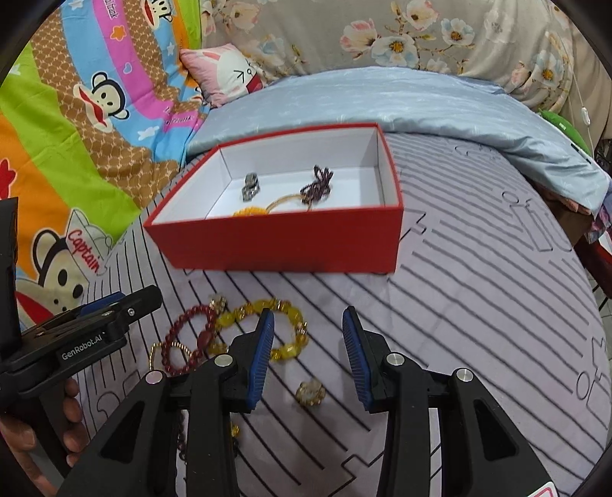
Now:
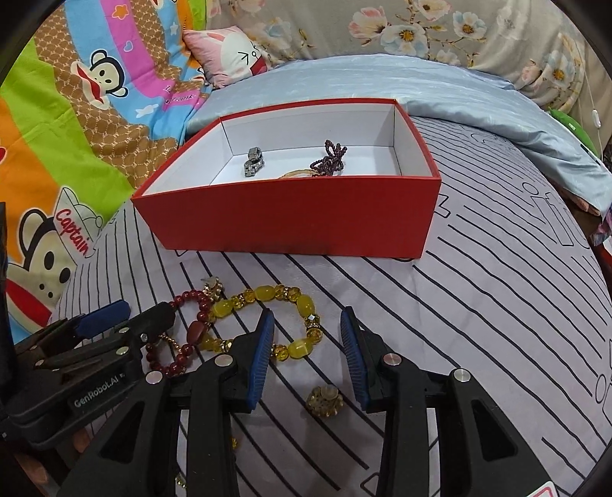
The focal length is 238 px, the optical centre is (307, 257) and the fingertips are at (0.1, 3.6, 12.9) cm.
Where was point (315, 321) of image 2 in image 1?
[303, 328]
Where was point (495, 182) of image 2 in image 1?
[473, 195]
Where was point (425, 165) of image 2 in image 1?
[395, 195]
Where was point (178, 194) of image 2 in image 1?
[185, 224]
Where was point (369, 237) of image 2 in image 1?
[350, 256]
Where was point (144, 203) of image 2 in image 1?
[155, 229]
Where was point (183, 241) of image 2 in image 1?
[190, 260]
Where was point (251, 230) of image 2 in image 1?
[248, 253]
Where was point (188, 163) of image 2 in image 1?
[191, 190]
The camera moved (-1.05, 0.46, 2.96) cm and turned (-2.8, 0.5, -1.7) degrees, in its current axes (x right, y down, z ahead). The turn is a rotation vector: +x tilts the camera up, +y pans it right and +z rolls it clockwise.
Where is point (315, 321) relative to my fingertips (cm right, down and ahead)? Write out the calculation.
Match in image 1: (303, 328)
Lens distortion: small
Corrected for the turn = (303, 328) rotated by (2.8, -0.5, 1.7) degrees = (299, 315)
Parallax in x = 299 − 315 = -16 px
Pixels from centre = 299 − 307 = -8 px
Depth = (focal length × move right − pixels from centre × move ahead) / parallax = (238 × (-1.05) − (-8) × 2.96) / (-16) = (-249.9 − (-23.68)) / (-16) = -226.22 / (-16) = 14.1 cm
Right of the camera = (x − centre x) × depth / focal length = (315 − 307) × 14.1 / 238 = 0.5 cm
Down from the camera = (y − centre y) × depth / focal length = (321 − 257) × 14.1 / 238 = 3.8 cm
From the fingertips = (right, down, depth) − fingertips = (0.5, 3.8, 14.1) − (0.1, 3.6, 12.9) = (0.4, 0.2, 1.2) cm
Would the fingertips close on that exact spot? maybe
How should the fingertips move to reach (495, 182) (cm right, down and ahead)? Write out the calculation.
Match in image 1: (473, 195)
Lens distortion: too large to triangulate
Depth by eye ≈ 19.5 cm
Right of the camera ≈ 21.2 cm
Down from the camera ≈ -8.4 cm
From the fingertips = (right, down, depth) − fingertips = (21.2, -8.4, 19.5) − (0.1, 3.6, 12.9) = (21.1, -12.0, 6.6) cm
Would the fingertips close on that exact spot? no
